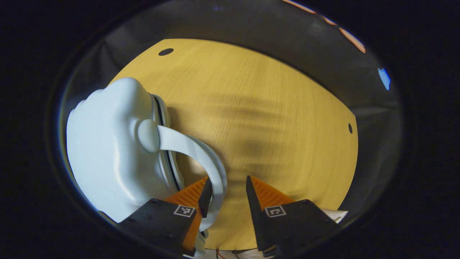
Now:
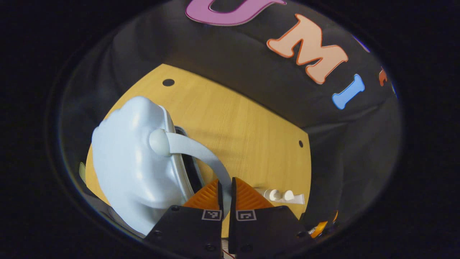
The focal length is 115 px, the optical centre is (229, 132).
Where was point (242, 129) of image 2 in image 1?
[276, 98]
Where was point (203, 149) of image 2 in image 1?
moved
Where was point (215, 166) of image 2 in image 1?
moved
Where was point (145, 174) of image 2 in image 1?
moved
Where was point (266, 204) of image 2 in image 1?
on the gripper
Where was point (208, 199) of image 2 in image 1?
on the gripper
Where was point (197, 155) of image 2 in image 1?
moved
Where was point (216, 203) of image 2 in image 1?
on the gripper
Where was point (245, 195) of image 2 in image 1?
on the gripper
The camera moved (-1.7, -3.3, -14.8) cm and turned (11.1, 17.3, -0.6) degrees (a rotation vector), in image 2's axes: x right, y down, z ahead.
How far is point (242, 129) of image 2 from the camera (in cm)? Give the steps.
In image 1: (276, 98)
Lens distortion: too large to triangulate
Depth by eye ≈ 47.8 cm
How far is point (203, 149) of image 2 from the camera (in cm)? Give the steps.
In image 1: it moved, so can't triangulate
Depth by eye ≈ 12.6 cm
